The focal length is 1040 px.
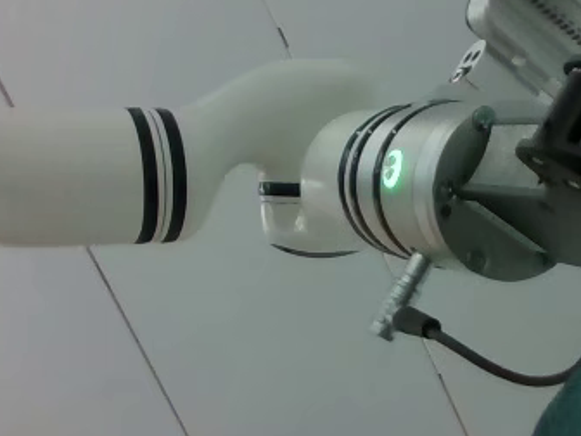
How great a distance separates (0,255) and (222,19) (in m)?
0.401

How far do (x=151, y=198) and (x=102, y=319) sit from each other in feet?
3.067

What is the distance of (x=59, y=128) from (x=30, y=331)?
97.0 cm

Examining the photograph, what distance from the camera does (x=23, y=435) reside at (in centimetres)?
137.3

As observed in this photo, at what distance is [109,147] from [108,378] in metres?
0.961

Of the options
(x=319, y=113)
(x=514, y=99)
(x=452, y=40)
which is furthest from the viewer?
(x=452, y=40)

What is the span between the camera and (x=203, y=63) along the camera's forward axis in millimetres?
1322

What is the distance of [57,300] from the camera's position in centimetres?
135.2

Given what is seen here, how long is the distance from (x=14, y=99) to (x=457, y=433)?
690 mm

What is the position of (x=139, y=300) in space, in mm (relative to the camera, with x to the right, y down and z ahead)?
(-189, 104, 1342)

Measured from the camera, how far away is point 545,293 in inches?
50.44

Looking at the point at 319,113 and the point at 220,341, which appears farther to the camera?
the point at 220,341

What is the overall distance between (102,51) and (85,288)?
0.293m

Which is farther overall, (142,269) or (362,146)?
(142,269)

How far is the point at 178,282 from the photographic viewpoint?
133.6cm

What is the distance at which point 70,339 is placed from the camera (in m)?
1.356

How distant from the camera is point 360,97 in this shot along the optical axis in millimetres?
466

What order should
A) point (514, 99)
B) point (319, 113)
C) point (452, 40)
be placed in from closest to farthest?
point (514, 99)
point (319, 113)
point (452, 40)

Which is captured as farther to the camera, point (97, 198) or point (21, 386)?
point (21, 386)

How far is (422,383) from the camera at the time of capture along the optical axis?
1.310m

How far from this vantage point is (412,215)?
1.168 feet

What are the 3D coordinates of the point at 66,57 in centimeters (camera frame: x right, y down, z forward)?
(-27.0, -19.4, 134.0)

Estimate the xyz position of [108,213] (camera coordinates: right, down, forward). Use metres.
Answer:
(-0.074, -0.001, 0.440)
